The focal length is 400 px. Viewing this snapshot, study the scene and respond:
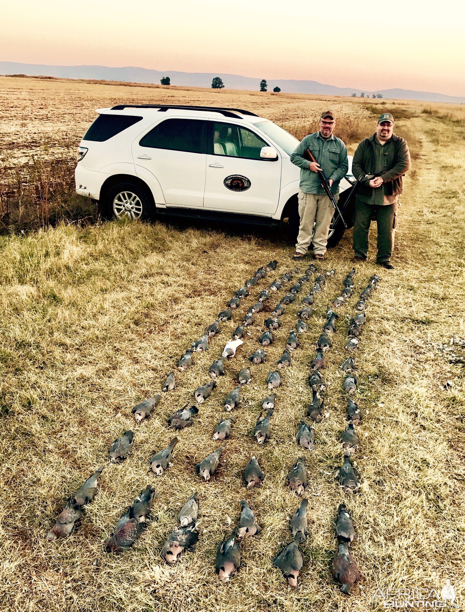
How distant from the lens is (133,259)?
257 inches

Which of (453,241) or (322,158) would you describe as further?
(453,241)

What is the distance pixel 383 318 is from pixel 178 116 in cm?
478

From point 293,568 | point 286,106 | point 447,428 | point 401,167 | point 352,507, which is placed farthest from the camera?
point 286,106

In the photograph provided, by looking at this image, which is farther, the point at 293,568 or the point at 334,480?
the point at 334,480

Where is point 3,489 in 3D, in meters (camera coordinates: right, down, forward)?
(-1.60, 1.28, 2.79)

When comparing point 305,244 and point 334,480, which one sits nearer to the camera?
point 334,480

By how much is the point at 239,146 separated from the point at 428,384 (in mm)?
5036

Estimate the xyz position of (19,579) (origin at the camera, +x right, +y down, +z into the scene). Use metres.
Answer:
(-1.21, 1.55, 2.28)

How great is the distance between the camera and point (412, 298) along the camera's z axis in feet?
18.9

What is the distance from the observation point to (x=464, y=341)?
4730 millimetres

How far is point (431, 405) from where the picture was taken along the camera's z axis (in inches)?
146

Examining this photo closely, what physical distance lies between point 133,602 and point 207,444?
1229 mm

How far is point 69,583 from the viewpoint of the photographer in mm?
2258

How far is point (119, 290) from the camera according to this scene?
5609 millimetres

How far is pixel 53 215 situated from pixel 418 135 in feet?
80.6

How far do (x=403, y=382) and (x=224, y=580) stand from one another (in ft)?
8.47

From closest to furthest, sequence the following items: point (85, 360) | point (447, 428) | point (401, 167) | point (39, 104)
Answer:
point (447, 428) < point (85, 360) < point (401, 167) < point (39, 104)

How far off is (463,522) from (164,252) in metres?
5.54

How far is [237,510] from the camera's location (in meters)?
2.71

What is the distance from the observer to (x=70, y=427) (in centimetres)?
336

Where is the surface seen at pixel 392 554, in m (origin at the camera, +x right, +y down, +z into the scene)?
(0.97, 1.51, 2.44)

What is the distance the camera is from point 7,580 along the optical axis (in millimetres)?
2266
